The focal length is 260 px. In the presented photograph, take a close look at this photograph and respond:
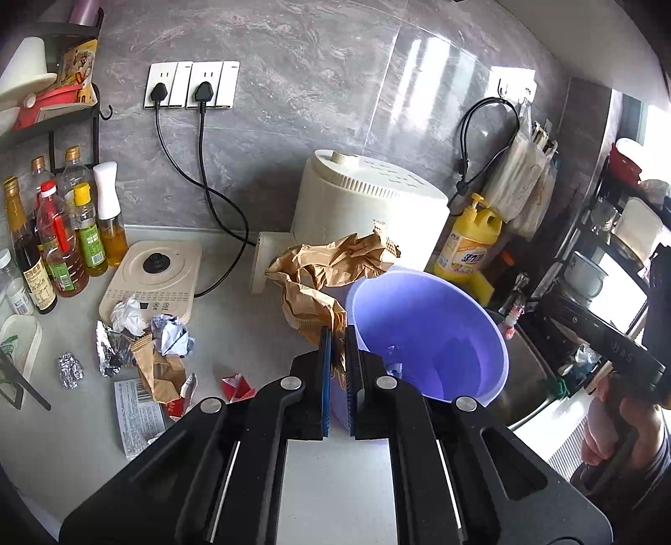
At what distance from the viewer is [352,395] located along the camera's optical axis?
0.075 m

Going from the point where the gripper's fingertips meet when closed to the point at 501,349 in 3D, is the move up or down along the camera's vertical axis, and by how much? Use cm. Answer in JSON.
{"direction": "down", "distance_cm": 5.4}

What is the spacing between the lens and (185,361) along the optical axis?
0.301m

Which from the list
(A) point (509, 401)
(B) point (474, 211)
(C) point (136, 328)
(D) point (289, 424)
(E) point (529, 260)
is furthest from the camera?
(E) point (529, 260)

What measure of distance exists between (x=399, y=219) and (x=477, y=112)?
41.3 cm

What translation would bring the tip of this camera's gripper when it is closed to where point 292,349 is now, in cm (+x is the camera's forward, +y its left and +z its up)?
(24.3, 6.4, -8.6)

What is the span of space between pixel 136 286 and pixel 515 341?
83.6cm

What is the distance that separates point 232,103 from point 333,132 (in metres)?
0.192

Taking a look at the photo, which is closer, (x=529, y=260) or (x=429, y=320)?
(x=429, y=320)

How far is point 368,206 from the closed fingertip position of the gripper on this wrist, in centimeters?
18.3

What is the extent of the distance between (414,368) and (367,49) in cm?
54.7

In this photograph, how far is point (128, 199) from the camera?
39.4 centimetres

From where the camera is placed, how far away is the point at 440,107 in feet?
1.398

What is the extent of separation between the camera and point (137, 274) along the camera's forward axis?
1.189 feet

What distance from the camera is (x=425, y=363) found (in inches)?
13.58

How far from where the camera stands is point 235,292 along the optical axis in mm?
437

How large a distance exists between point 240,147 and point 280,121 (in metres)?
0.086

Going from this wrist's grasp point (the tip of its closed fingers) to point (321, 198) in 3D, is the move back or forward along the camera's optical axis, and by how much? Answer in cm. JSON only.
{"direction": "forward", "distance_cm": 16.4}

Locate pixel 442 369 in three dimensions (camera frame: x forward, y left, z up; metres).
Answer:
(0.322, -0.152, -0.142)

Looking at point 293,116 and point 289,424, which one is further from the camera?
point 293,116

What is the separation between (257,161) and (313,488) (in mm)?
513

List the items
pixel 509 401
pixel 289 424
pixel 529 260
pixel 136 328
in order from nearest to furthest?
1. pixel 289 424
2. pixel 136 328
3. pixel 509 401
4. pixel 529 260

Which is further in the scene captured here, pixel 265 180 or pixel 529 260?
pixel 529 260

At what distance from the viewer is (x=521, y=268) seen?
1.966 feet

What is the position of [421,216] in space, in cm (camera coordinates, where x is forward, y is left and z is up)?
(30.0, -10.6, 6.5)

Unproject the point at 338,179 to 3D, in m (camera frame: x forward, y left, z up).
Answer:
(0.276, -0.004, 0.099)

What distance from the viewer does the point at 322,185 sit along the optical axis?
0.944 ft
